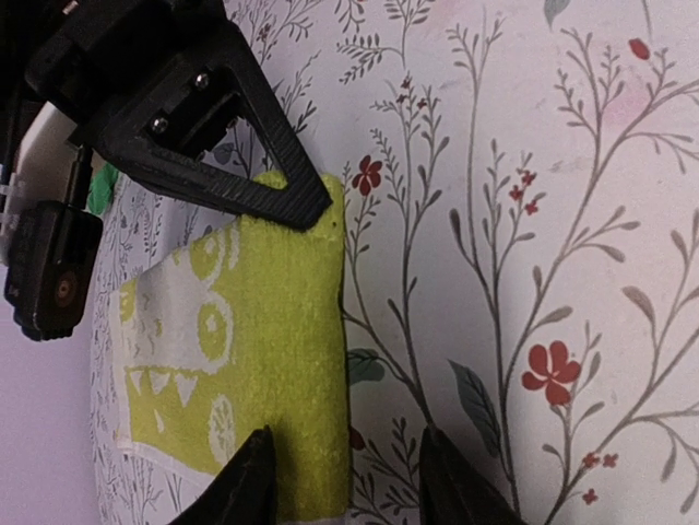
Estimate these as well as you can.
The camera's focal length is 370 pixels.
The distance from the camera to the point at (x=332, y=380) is 4.5 in.
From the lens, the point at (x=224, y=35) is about 4.5 in away.
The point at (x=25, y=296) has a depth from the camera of 3.9 in.
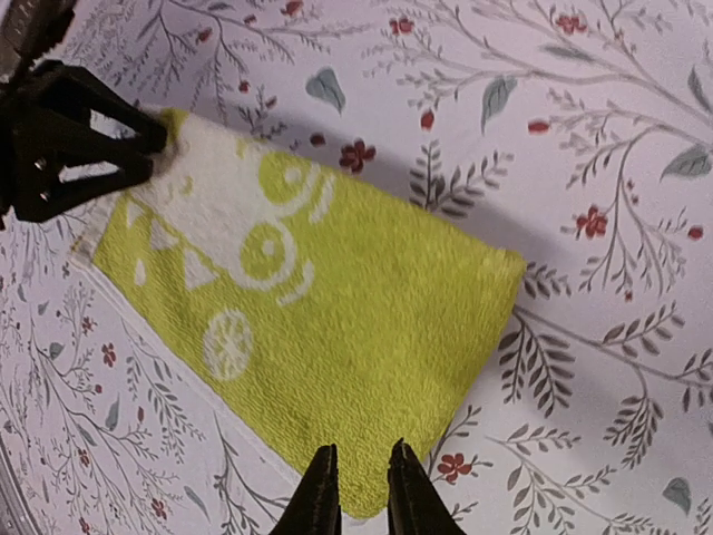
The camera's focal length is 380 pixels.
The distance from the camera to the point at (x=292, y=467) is 5.9 in.
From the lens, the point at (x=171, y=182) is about 7.4 in away.
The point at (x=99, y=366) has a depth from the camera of 8.3 in.
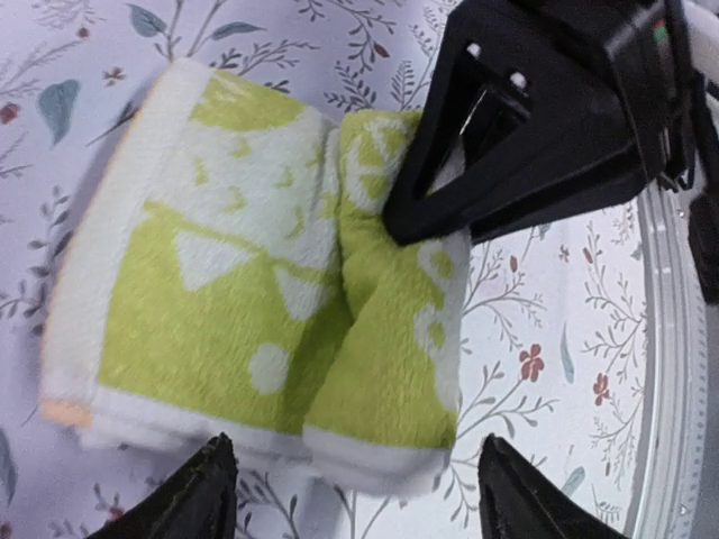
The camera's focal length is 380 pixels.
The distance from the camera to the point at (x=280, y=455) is 4.0 in.
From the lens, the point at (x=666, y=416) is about 7.9 in away.
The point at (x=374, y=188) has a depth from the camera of 4.8 in.
